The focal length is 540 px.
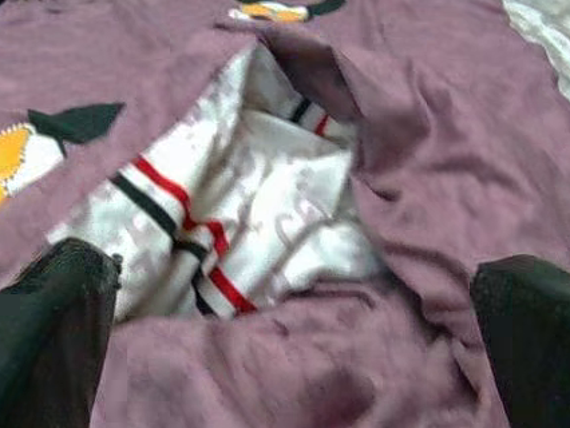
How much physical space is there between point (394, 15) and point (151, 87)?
399 millimetres

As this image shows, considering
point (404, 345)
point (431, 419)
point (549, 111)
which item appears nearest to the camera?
point (431, 419)

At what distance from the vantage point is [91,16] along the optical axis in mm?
642

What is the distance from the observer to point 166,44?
564 mm

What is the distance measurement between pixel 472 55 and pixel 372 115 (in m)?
0.253

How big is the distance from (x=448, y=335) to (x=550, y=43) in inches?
18.33

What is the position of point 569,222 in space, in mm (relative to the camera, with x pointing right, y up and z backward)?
(147, -5, -289)

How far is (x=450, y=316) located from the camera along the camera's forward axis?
23.9 cm

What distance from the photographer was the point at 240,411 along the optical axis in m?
0.176

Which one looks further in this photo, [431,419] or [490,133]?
[490,133]

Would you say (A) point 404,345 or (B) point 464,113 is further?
(B) point 464,113

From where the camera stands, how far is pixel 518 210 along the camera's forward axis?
0.262 meters

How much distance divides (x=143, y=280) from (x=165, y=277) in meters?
0.013

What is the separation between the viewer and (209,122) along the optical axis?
0.284 metres

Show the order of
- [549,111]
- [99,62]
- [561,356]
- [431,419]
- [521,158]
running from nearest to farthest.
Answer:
[561,356] → [431,419] → [521,158] → [549,111] → [99,62]

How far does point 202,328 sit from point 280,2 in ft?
1.808

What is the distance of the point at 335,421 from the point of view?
0.192 meters

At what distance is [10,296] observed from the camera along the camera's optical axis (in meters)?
0.072

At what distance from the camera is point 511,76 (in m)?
0.450

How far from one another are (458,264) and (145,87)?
17.8 cm

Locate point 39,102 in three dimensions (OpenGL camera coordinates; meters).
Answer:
(-0.215, 0.098, -0.473)

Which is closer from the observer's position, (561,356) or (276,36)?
(561,356)

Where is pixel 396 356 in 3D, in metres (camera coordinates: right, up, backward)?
(0.049, -0.063, -0.240)
